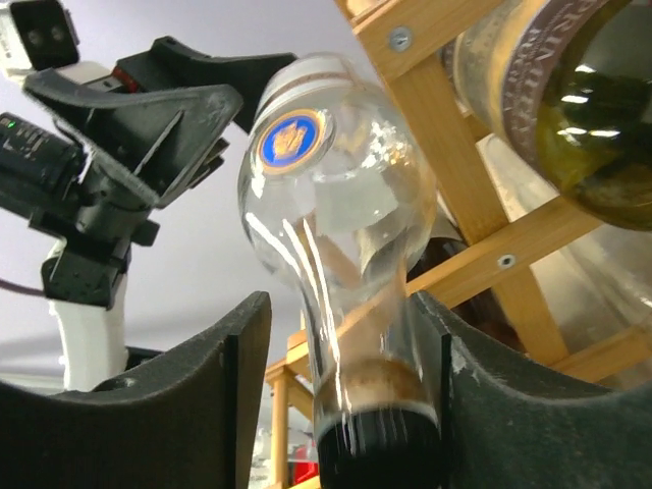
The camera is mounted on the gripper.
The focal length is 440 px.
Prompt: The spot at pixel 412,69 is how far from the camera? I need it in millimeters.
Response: 149

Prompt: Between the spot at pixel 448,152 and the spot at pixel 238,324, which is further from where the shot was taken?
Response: spot at pixel 448,152

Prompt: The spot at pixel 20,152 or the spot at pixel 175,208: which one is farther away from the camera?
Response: spot at pixel 175,208

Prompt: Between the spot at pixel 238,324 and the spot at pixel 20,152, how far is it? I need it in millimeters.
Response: 325

